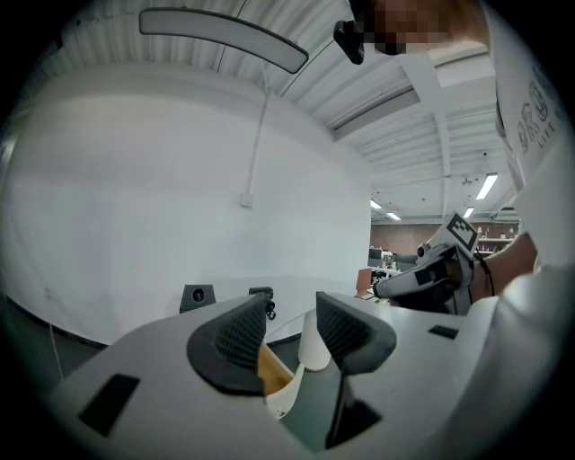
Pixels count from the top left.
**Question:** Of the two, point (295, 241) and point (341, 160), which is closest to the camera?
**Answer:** point (295, 241)

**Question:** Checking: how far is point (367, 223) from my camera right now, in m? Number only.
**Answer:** 1.88

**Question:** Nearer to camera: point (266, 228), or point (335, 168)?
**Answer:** point (266, 228)

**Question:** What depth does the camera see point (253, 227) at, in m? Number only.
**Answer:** 0.98

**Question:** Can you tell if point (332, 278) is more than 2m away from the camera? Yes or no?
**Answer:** No.

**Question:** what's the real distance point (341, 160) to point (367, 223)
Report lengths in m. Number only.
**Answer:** 1.00

